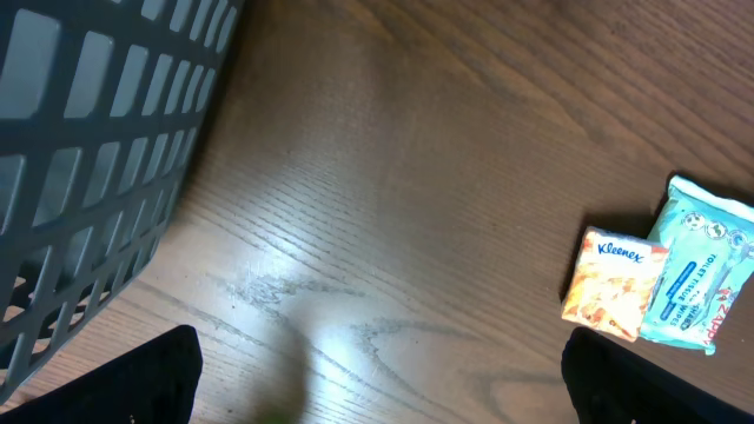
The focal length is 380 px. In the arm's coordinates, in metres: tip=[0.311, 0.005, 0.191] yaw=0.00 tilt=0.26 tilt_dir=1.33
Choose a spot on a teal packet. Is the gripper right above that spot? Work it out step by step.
Teal packet: at (702, 229)
Spot straight below the gripper: (362, 203)
Gap right in the image ≈ 0.253 m
Gap up in the image ≈ -0.014 m
Image right, in the arm's axes = (cos(yaw), sin(yaw)) = (cos(0.00), sin(0.00)) = (1.000, 0.000)
Image up, in the arm's axes = (-sin(yaw), cos(yaw)) = (0.000, 1.000)
Move = gap right × image right + gap up × image up = 0.253 × (1.000, 0.000) + (-0.014) × (0.000, 1.000) = (0.253, -0.014) m
Target = tip + move = (0.311, 0.005) + (0.253, -0.014) = (0.564, -0.009) m
Length of the move = √(0.253² + (-0.014)²) = 0.253 m
Lined up (within 0.02 m)? 0.253 ≥ 0.02, so no
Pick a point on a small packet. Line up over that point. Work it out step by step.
Small packet: at (621, 260)
Spot straight below the gripper: (362, 203)
Gap right in the image ≈ 0.191 m
Gap up in the image ≈ -0.037 m
Image right, in the arm's axes = (cos(yaw), sin(yaw)) = (cos(0.00), sin(0.00)) = (1.000, 0.000)
Image up, in the arm's axes = (-sin(yaw), cos(yaw)) = (0.000, 1.000)
Move = gap right × image right + gap up × image up = 0.191 × (1.000, 0.000) + (-0.037) × (0.000, 1.000) = (0.191, -0.037) m
Target = tip + move = (0.311, 0.005) + (0.191, -0.037) = (0.502, -0.032) m
Length of the move = √(0.191² + (-0.037)²) = 0.195 m
Lined up to begin with (within 0.02 m)? 0.195 ≥ 0.02, so no
